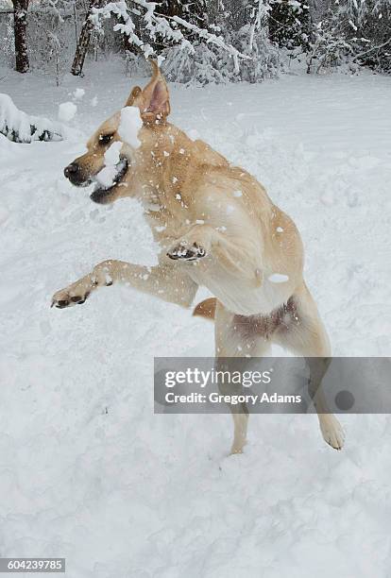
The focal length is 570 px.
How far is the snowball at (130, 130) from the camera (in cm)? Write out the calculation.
Edges: (134, 106), (130, 146)
True size ≈ 19.3 cm
Apparent size = sqrt((134 - 130)^2 + (146 - 106)^2) = 40 px
Distance from the camera = focal length * true size / apparent size = 570 * 19.3 / 40 = 275.0 cm
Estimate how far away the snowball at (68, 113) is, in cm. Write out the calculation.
Edges: (67, 101), (67, 122)
True size ≈ 13.6 cm
Apparent size = 122 - 101 = 21 px
Distance from the camera = focal length * true size / apparent size = 570 * 13.6 / 21 = 369.1 cm
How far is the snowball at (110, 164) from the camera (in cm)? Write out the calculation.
Edges: (120, 141), (102, 188)
True size ≈ 25.0 cm
Apparent size = sqrt((120 - 102)^2 + (188 - 141)^2) = 50 px
Distance from the camera = focal length * true size / apparent size = 570 * 25.0 / 50 = 285.0 cm
